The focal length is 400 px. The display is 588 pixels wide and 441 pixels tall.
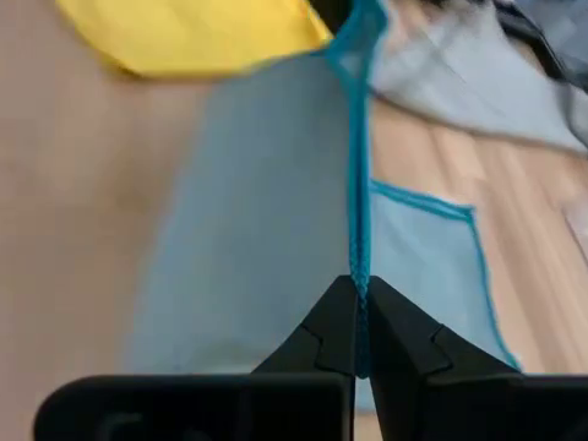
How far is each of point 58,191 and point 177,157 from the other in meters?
0.069

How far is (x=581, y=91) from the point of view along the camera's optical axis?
1.741 feet

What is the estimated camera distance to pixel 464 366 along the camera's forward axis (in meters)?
0.058

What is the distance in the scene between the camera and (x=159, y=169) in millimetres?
251

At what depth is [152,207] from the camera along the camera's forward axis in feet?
0.776

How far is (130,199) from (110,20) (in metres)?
0.144

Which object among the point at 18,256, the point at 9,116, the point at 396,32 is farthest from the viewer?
the point at 396,32

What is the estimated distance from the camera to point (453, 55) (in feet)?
1.569

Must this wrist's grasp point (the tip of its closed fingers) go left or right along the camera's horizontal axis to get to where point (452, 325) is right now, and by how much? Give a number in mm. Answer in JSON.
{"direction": "right", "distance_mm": 95}

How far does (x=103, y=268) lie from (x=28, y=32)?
16.9 centimetres

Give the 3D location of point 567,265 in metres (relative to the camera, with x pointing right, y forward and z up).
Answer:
(0.274, 0.371, -0.045)

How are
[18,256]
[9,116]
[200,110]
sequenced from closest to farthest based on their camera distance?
[18,256] < [9,116] < [200,110]

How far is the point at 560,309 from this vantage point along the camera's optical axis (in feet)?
1.094

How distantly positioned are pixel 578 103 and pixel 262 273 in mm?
540

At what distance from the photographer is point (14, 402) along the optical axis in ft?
0.560

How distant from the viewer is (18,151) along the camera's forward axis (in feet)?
0.733

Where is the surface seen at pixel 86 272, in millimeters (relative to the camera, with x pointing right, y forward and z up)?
(-103, 206, -26)

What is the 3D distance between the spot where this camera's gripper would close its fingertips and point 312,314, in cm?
3.2

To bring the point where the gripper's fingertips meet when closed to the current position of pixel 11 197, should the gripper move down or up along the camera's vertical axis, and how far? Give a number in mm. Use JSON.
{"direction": "up", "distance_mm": 31}

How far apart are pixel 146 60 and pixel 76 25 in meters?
0.047

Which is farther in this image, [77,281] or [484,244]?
[484,244]

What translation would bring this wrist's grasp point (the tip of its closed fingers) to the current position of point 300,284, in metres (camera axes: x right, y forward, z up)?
(-0.015, 0.138, -0.020)

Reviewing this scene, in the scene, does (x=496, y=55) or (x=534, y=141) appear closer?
(x=534, y=141)

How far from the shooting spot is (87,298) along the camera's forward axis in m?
0.200

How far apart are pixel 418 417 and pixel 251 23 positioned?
1.155 ft

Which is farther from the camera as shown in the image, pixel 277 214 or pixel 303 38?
pixel 303 38

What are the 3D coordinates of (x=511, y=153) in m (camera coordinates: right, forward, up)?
(0.249, 0.432, 0.076)
